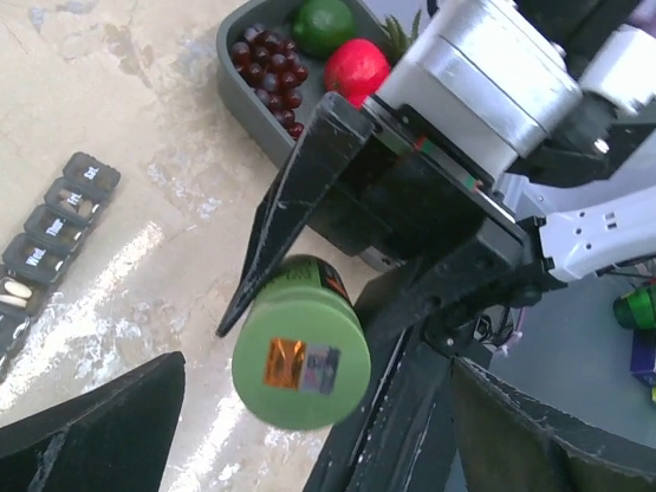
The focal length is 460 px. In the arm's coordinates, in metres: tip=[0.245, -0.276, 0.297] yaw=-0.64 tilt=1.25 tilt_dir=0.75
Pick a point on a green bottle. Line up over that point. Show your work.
Green bottle: at (300, 355)
Going straight down, the gripper lands at: (294, 371)
Offset right in the image ≈ 0.001 m
Offset up in the image ≈ 0.006 m
Image right, in the arm's axes = (cos(yaw), sin(yaw)) = (cos(-0.64), sin(-0.64)) = (0.802, -0.597)
Image up, in the arm's axes = (-sin(yaw), cos(yaw)) = (0.597, 0.802)
Move = offset right × image right + offset up × image up = 0.001 × (0.802, -0.597) + 0.006 × (0.597, 0.802) = (0.004, 0.004) m
New position = tip + move = (0.245, -0.276) + (0.004, 0.004) = (0.249, -0.272) m
Distance to move = √(0.004² + 0.004²) = 0.006 m
Already lined up (within 0.02 m)? 0.006 < 0.02, so yes
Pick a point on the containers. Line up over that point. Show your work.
Containers: at (37, 270)
Going straight down, the gripper lands at: (294, 371)
Offset right in the image ≈ -0.107 m
Offset up in the image ≈ 0.106 m
Image right, in the arm's axes = (cos(yaw), sin(yaw)) = (cos(-0.64), sin(-0.64)) = (0.802, -0.597)
Image up, in the arm's axes = (-sin(yaw), cos(yaw)) = (0.597, 0.802)
Move = offset right × image right + offset up × image up = -0.107 × (0.802, -0.597) + 0.106 × (0.597, 0.802) = (-0.023, 0.149) m
New position = tip + move = (0.245, -0.276) + (-0.023, 0.149) = (0.222, -0.127) m
Distance to move = √((-0.023)² + 0.149²) = 0.151 m
Already lined up (within 0.02 m)? 0.151 ≥ 0.02, so no
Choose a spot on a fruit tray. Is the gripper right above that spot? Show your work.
Fruit tray: at (264, 120)
Going straight down, the gripper lands at: (294, 371)
Offset right in the image ≈ 0.052 m (as if seen from straight overhead; perspective puts the point's pixel left of the landing spot)
Offset up in the image ≈ 0.289 m
Image right, in the arm's axes = (cos(yaw), sin(yaw)) = (cos(-0.64), sin(-0.64)) = (0.802, -0.597)
Image up, in the arm's axes = (-sin(yaw), cos(yaw)) = (0.597, 0.802)
Move = offset right × image right + offset up × image up = 0.052 × (0.802, -0.597) + 0.289 × (0.597, 0.802) = (0.214, 0.201) m
New position = tip + move = (0.245, -0.276) + (0.214, 0.201) = (0.459, -0.075) m
Distance to move = √(0.214² + 0.201²) = 0.294 m
Lined up (within 0.02 m)? 0.294 ≥ 0.02, so no
